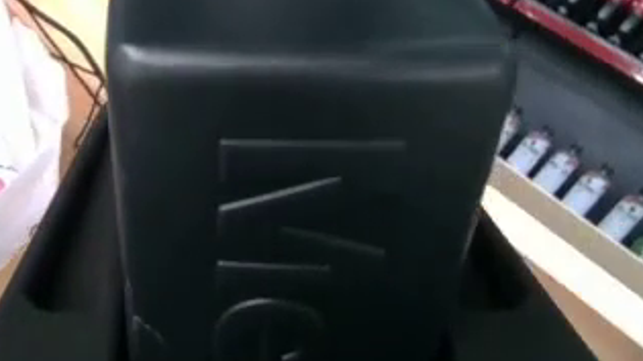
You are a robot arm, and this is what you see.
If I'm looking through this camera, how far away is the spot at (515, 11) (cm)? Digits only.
185.1
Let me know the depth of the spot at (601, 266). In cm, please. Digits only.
37.4
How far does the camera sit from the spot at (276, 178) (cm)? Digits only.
6.2
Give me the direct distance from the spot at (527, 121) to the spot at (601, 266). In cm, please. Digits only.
163.1
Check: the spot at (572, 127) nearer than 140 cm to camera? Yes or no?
No
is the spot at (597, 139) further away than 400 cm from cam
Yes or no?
No
